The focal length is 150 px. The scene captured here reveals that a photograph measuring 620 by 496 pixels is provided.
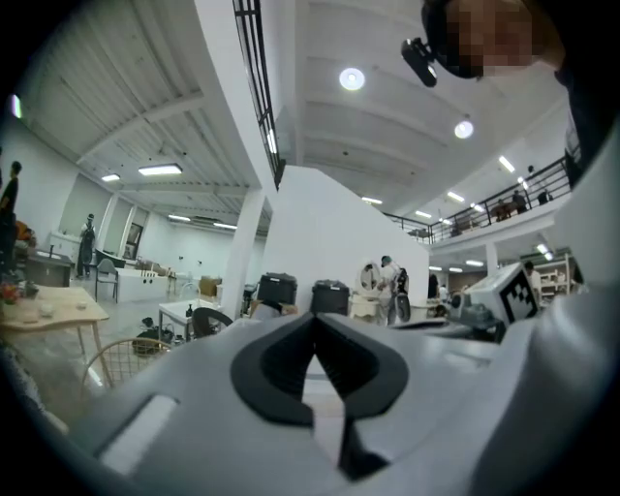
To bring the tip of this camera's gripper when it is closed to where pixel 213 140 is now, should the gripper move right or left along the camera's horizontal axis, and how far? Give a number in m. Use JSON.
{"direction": "left", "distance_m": 1.349}

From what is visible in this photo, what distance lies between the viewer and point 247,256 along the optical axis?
2.102 meters

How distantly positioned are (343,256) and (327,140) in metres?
4.766

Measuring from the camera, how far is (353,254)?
10.238 feet

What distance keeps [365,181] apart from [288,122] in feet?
16.087

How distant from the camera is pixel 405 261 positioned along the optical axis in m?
3.224

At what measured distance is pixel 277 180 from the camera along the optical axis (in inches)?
136.76

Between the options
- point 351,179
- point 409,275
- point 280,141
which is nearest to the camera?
point 409,275

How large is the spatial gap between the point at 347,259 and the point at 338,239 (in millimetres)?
463

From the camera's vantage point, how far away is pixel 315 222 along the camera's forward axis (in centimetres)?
318.8

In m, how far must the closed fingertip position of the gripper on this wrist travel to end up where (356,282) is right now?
3.095

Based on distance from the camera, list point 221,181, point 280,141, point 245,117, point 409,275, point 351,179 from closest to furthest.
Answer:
point 245,117
point 221,181
point 409,275
point 280,141
point 351,179

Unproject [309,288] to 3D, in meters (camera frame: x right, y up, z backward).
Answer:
(-0.049, -0.964, -2.859)

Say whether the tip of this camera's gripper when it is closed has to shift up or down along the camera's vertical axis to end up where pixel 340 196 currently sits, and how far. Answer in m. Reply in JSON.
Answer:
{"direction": "up", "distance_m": 1.133}

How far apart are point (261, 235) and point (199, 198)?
2.716 meters

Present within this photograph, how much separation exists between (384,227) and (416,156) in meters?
4.364

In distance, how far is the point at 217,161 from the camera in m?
1.946

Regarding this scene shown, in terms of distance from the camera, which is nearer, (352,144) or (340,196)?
(340,196)

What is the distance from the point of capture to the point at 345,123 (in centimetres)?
429.8

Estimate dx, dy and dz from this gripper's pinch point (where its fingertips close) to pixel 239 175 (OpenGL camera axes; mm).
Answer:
(-1305, 1221, -2232)

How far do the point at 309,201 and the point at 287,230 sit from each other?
841mm

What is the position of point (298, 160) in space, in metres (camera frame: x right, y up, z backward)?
(-0.523, 3.219, -5.393)

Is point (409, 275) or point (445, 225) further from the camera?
point (445, 225)

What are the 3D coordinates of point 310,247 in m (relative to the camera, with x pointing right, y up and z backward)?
(-0.030, -0.144, -3.051)

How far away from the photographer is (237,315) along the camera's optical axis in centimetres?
187.4

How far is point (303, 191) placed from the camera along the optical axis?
10.996ft
